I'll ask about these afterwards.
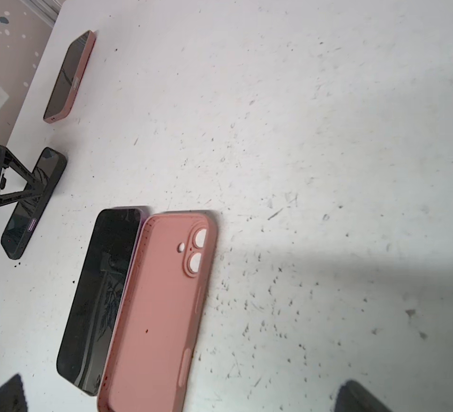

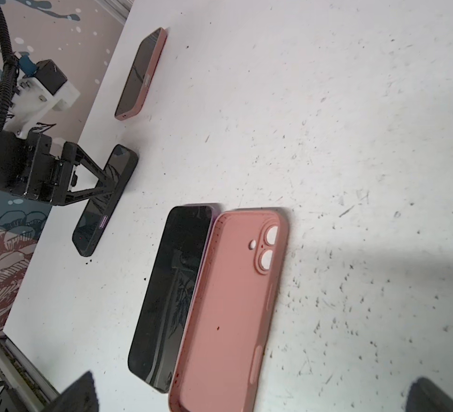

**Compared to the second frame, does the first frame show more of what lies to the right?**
yes

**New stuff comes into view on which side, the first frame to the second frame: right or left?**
left

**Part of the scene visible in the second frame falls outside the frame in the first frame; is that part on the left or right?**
left

